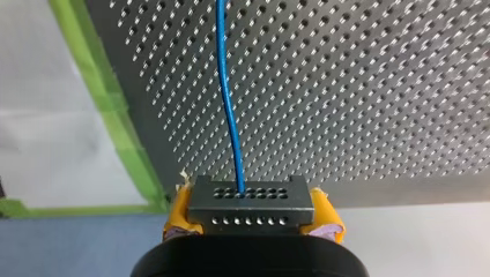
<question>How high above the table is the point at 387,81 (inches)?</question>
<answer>Measured up from the table, the point at 387,81 is at 0.0 inches.</answer>
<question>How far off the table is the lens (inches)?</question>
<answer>The lens's height over the table is 13.9 inches.</answer>
